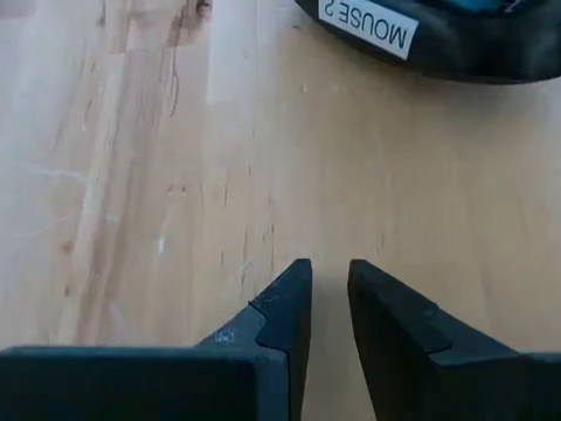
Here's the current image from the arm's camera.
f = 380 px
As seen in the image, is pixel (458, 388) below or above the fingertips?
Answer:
below
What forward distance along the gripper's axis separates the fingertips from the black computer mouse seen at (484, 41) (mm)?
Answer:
19mm
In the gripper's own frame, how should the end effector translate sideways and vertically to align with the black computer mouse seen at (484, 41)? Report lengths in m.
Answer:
0.043m to the right, then 0.065m up
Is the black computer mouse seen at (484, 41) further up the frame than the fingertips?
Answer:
yes
